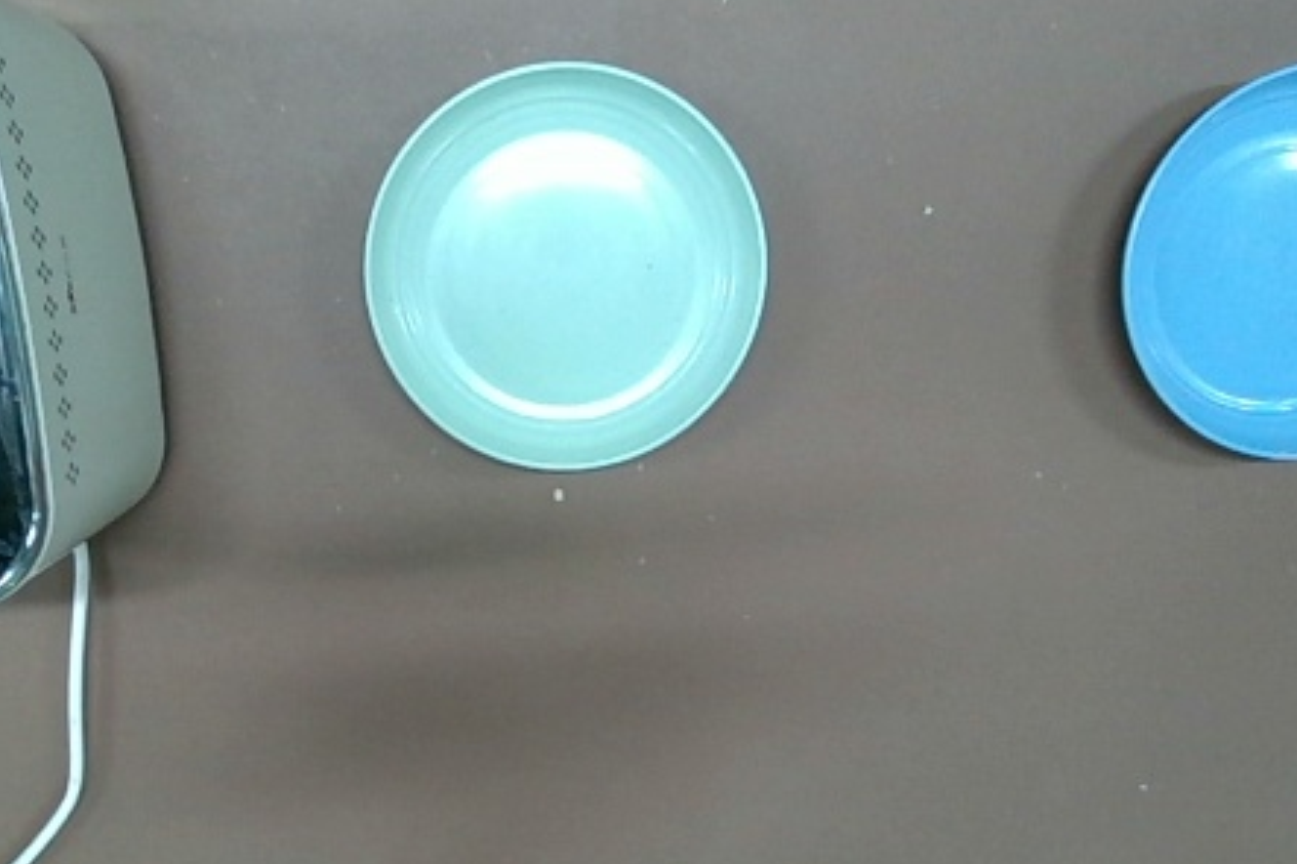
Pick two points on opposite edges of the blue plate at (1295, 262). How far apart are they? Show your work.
Real span ≈ 19.3 cm
Edges: (1277, 71), (1277, 458)
Span in pixels = 458 - 71 = 387 px
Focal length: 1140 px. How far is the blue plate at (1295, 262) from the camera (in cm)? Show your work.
Depth = focal length * real span / span in pixels = 1140 * 19.3 / 387 = 56.9 cm
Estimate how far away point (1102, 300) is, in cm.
58.7
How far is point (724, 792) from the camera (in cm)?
64.1
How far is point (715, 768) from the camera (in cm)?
63.8
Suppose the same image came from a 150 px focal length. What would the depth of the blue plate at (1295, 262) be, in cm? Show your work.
Depth = focal length * real span / span in pixels = 150 * 19.3 / 387 = 7.5 cm
